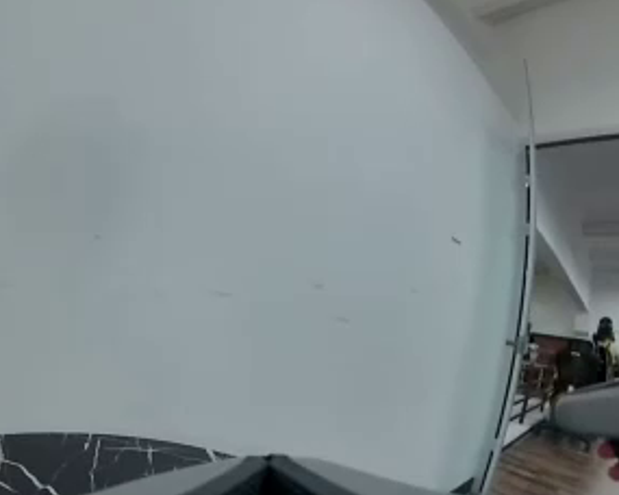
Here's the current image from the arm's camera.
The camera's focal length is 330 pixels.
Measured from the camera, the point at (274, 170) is 76.8 centimeters away.
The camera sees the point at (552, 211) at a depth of 261.8 centimeters.
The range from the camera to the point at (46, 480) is 27.1 centimeters.
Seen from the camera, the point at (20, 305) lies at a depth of 40.8 centimeters.
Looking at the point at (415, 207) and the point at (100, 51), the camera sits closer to the point at (100, 51).
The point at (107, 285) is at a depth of 51.0 centimeters.
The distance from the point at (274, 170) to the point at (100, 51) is 44.6 centimeters.
